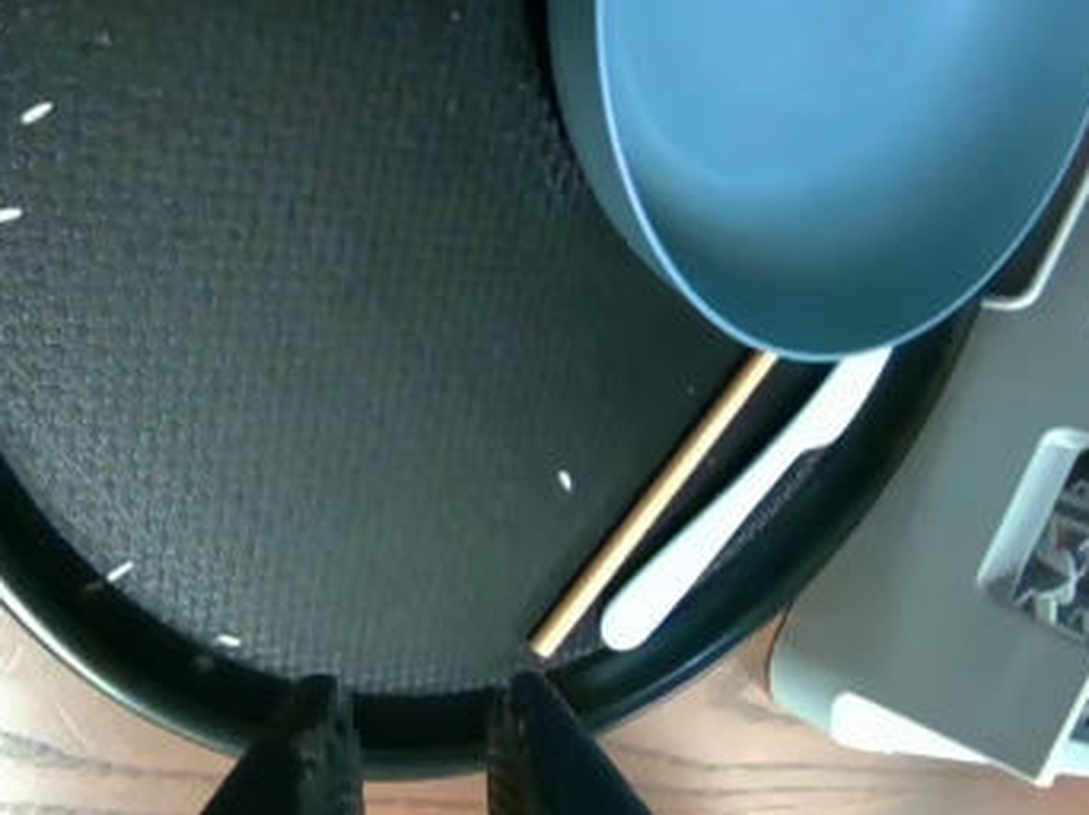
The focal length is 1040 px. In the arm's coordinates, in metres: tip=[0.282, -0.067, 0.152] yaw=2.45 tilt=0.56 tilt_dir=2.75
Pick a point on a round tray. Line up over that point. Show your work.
Round tray: at (307, 374)
Going straight down, the gripper lands at: (48, 329)
Gap right in the picture ≈ 0.061 m
Gap up in the picture ≈ -0.020 m
Picture right, in the arm's axes = (cos(yaw), sin(yaw)) = (cos(2.45), sin(2.45)) = (-0.770, 0.638)
Picture up, in the arm's axes = (-sin(yaw), cos(yaw)) = (-0.638, -0.770)
Move = gap right · picture right + gap up · picture up = 0.061 · (-0.770, 0.638) + (-0.020) · (-0.638, -0.770) = (-0.034, 0.054) m
New position = tip + move = (0.282, -0.067) + (-0.034, 0.054) = (0.248, -0.013) m
Distance to move = √((-0.034)² + 0.054²) = 0.064 m
Lined up to begin with (within 0.02 m)? 0.064 ≥ 0.02, so no
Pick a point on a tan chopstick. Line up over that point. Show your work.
Tan chopstick: at (676, 472)
Going straight down, the gripper lands at: (48, 329)
Gap right in the picture ≈ 0.184 m
Gap up in the picture ≈ -0.070 m
Picture right, in the arm's axes = (cos(yaw), sin(yaw)) = (cos(2.45), sin(2.45)) = (-0.770, 0.638)
Picture up, in the arm's axes = (-sin(yaw), cos(yaw)) = (-0.638, -0.770)
Move = gap right · picture right + gap up · picture up = 0.184 · (-0.770, 0.638) + (-0.070) · (-0.638, -0.770) = (-0.097, 0.171) m
New position = tip + move = (0.282, -0.067) + (-0.097, 0.171) = (0.185, 0.104) m
Distance to move = √((-0.097)² + 0.171²) = 0.197 m
Lined up to begin with (within 0.02 m)? 0.197 ≥ 0.02, so no
